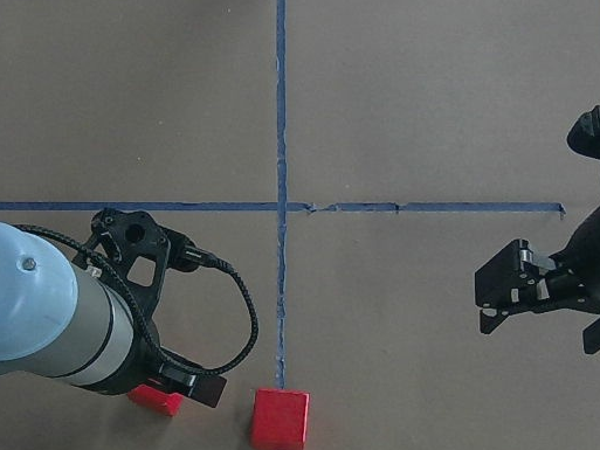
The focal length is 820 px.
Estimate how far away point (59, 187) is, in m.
0.902
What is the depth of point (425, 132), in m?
0.930
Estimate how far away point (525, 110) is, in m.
0.943
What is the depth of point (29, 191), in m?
0.900
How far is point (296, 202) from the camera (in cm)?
89.7
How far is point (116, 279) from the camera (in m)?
0.565
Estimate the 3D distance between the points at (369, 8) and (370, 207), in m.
0.267
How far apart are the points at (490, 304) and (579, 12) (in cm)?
55.9
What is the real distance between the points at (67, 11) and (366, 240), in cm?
46.5
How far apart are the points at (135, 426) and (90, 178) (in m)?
0.286
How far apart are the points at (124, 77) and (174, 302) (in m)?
0.291
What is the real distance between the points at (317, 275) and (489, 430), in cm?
23.7
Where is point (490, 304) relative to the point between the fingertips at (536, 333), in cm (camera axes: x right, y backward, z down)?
-5.2, 6.1, -2.4
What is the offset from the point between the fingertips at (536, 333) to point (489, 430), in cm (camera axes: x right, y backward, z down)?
-0.4, -14.6, 10.2
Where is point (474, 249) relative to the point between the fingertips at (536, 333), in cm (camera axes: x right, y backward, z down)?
-0.5, -21.5, -8.3
